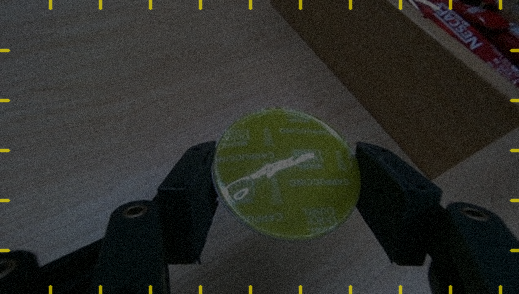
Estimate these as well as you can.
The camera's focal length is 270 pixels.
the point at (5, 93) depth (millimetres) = 180
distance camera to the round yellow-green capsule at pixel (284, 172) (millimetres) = 80
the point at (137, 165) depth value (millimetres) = 166
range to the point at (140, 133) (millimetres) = 179
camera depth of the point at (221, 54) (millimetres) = 229
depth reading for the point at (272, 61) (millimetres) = 234
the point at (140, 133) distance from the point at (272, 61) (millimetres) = 126
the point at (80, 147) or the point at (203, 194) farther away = point at (80, 147)
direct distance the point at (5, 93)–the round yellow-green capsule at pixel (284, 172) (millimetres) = 211
